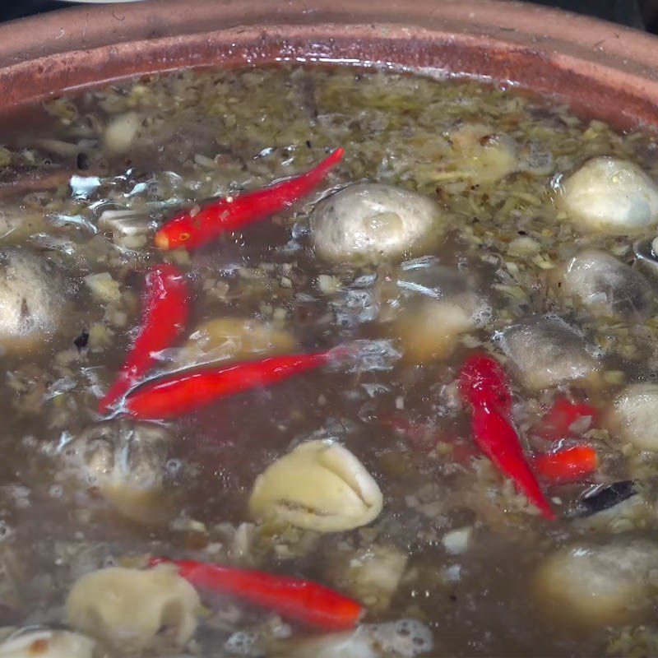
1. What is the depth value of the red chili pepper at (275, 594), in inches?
12.2 in
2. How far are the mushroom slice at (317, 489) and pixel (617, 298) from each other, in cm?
10.2 cm
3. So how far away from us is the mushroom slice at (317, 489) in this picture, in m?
0.328 m
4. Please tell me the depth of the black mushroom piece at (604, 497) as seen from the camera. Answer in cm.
33.1 cm
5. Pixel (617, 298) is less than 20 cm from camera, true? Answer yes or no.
no
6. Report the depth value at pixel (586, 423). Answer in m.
0.346 m
